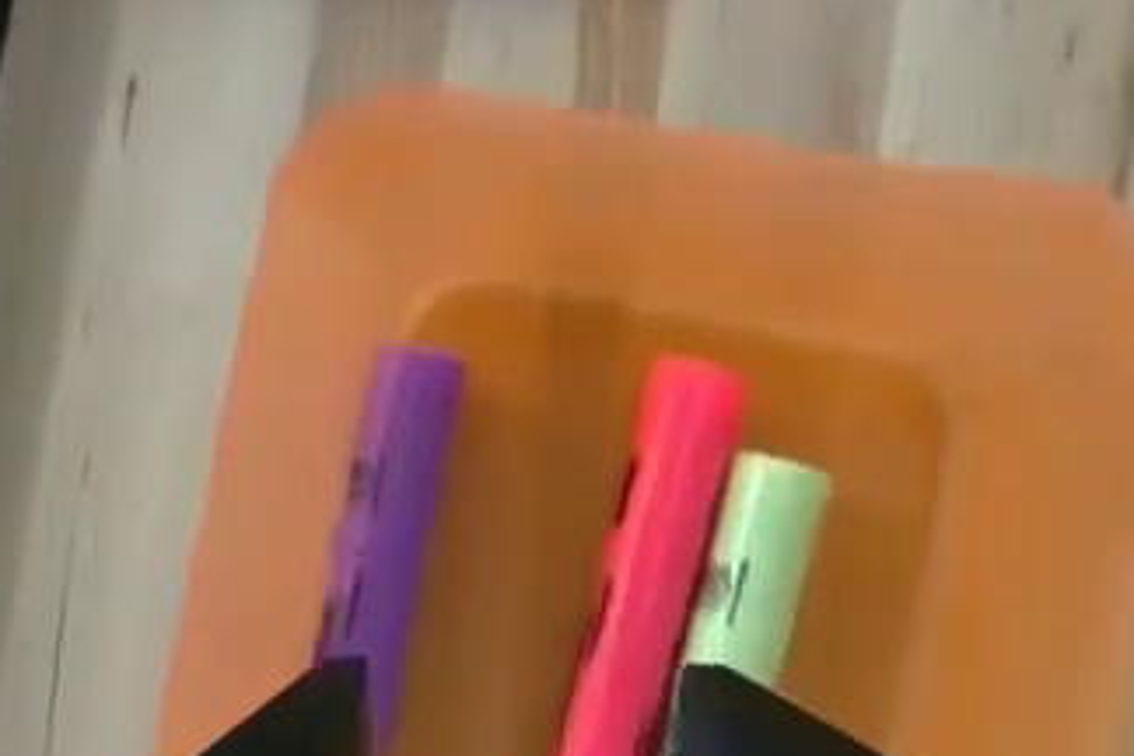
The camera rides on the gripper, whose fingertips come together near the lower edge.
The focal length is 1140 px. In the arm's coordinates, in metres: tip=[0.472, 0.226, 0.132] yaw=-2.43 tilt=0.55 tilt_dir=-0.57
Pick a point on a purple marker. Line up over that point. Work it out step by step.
Purple marker: pixel (414, 393)
Going straight down, the gripper lands at: (597, 727)
Gap right in the image ≈ -0.031 m
Gap up in the image ≈ 0.061 m
Image right, in the arm's axes = (cos(yaw), sin(yaw)) = (cos(-2.43), sin(-2.43)) = (-0.757, -0.653)
Image up, in the arm's axes = (-sin(yaw), cos(yaw)) = (0.653, -0.757)
Move = gap right * image right + gap up * image up = -0.031 * (-0.757, -0.653) + 0.061 * (0.653, -0.757) = (0.063, -0.026) m
New position = tip + move = (0.472, 0.226) + (0.063, -0.026) = (0.535, 0.200) m
Length of the move = sqrt(0.063^2 + (-0.026)^2) = 0.068 m
Lined up to begin with (within 0.02 m)? 0.068 >= 0.02, so no
